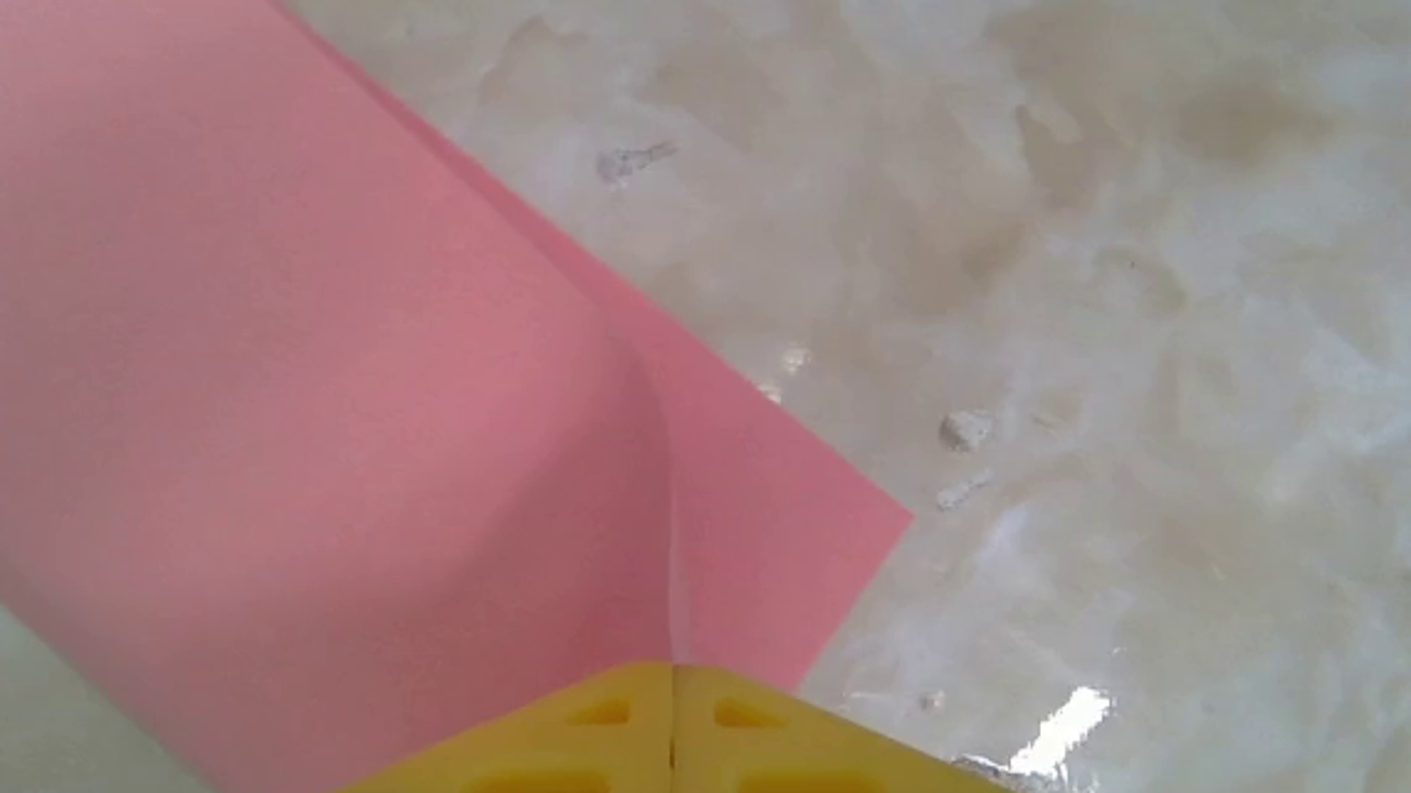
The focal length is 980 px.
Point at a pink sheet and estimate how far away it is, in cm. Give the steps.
Position in the image: (327, 455)
Edge pixels: (29, 622), (436, 135)
Apparent span = √((436 - 29)² + (622 - 135)²) = 635 px
Physical span ≈ 9.3 cm
Distance from the camera = focal length · physical span / apparent span = 980 · 9.3 / 635 = 14.4 cm
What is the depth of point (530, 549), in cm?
14.6
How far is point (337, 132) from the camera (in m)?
0.157
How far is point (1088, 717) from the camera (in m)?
0.152
